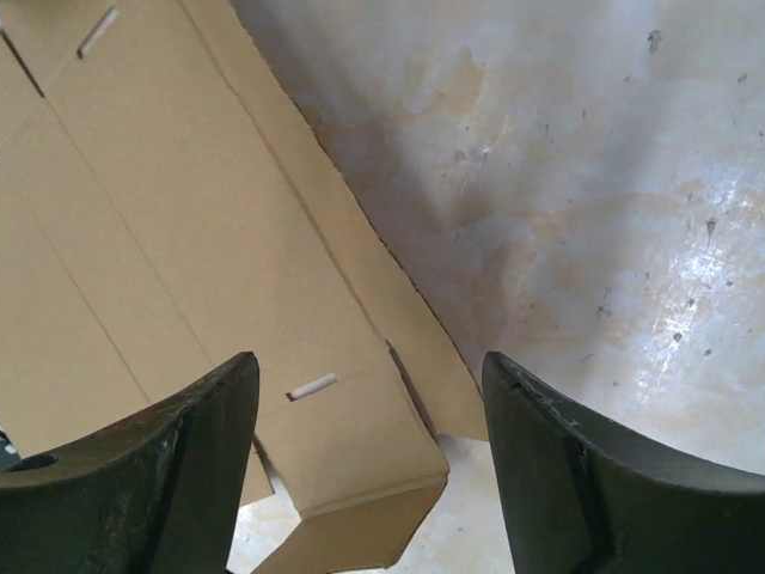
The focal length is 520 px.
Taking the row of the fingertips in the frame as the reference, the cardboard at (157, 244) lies above it.
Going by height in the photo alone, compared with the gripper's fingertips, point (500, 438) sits lower.
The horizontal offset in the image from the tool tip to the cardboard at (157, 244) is 102 millimeters to the left.
